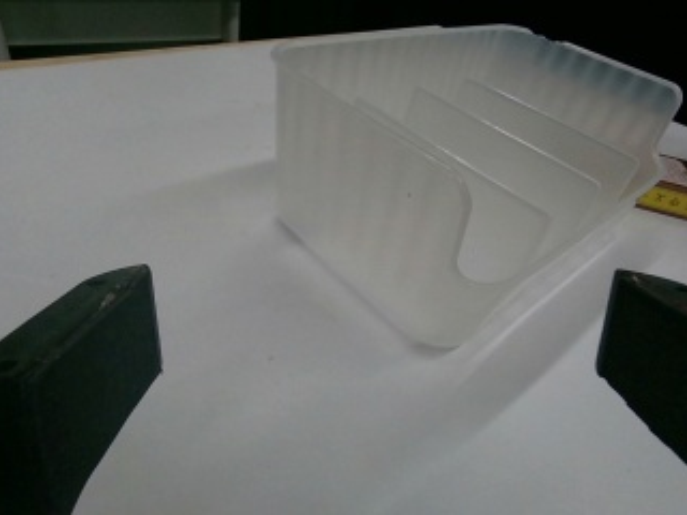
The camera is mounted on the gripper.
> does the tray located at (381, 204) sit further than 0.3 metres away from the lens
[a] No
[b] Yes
a
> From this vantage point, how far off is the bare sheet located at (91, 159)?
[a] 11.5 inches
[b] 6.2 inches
a
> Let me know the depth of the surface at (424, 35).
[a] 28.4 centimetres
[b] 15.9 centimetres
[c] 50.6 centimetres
a
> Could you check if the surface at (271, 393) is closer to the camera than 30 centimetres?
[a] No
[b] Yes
b
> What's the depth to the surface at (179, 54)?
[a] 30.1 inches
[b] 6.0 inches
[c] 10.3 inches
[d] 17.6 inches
d
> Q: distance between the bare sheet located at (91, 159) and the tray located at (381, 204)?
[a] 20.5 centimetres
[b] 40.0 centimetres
a
